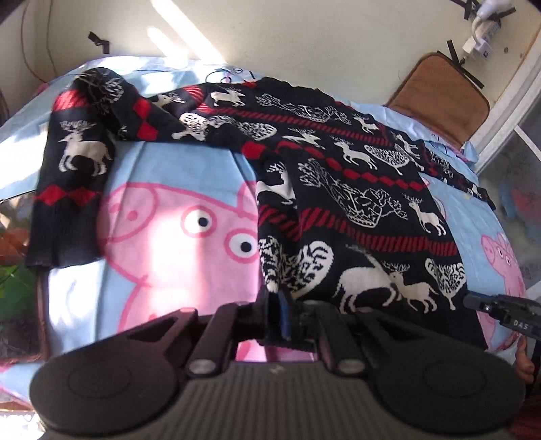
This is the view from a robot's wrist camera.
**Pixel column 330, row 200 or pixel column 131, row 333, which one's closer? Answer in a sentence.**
It's pixel column 131, row 333.

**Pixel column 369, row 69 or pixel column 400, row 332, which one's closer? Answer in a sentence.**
It's pixel column 400, row 332.

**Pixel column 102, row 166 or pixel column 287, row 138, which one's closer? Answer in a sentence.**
It's pixel column 102, row 166.

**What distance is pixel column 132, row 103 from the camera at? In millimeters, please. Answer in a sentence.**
Its depth is about 223 mm.

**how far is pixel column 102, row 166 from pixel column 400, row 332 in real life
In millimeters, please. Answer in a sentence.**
I'd say 268 mm.

